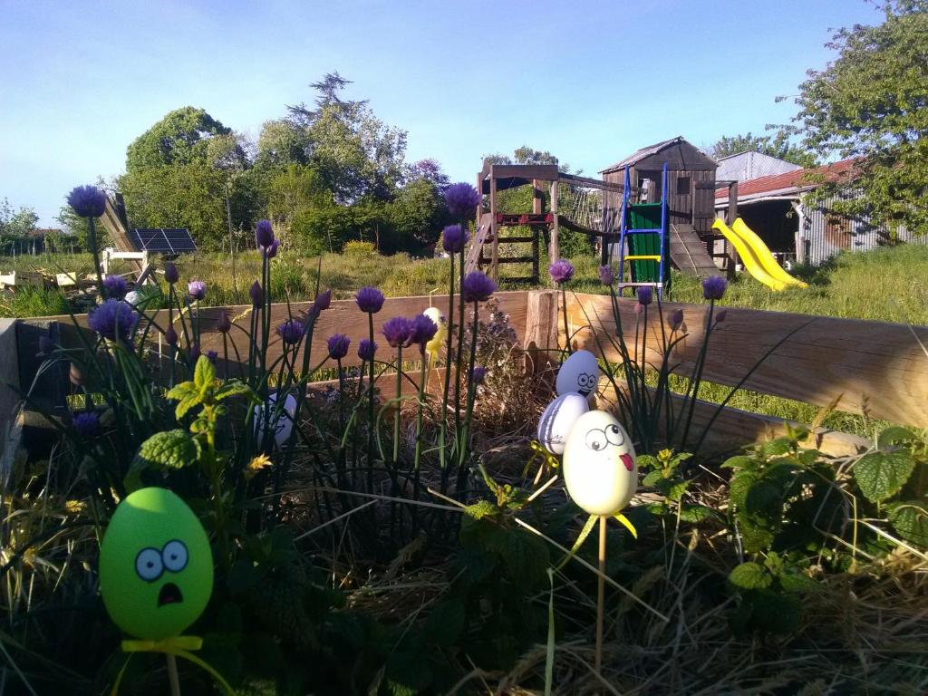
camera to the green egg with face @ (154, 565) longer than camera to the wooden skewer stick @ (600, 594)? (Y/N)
N

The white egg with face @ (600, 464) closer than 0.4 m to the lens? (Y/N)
N

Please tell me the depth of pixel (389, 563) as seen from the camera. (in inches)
25

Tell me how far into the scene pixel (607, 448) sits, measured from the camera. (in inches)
19

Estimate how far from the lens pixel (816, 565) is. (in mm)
631

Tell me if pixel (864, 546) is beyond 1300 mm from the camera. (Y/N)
N

